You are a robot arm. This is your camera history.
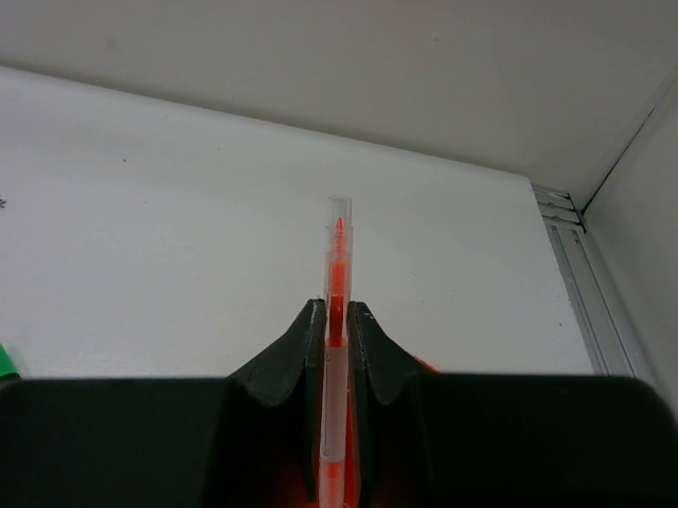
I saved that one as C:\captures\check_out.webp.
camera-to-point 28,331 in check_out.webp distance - 33.2 cm
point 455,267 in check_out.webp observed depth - 46.1 cm
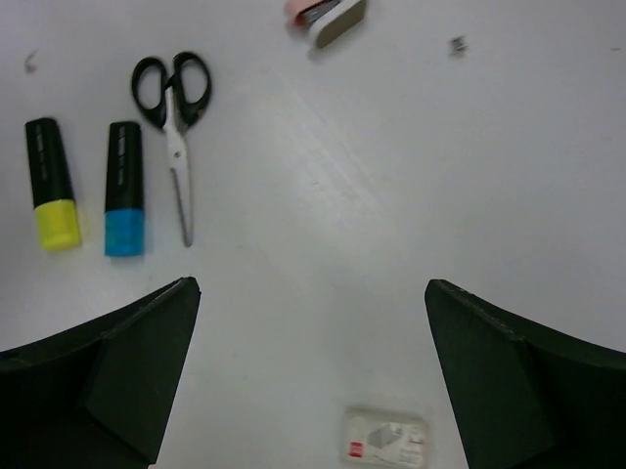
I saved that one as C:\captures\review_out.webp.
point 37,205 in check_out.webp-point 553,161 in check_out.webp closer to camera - point 37,205 in check_out.webp
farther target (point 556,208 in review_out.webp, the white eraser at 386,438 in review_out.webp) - point 556,208 in review_out.webp
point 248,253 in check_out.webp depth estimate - 42.8 cm
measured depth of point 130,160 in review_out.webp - 28.7 cm
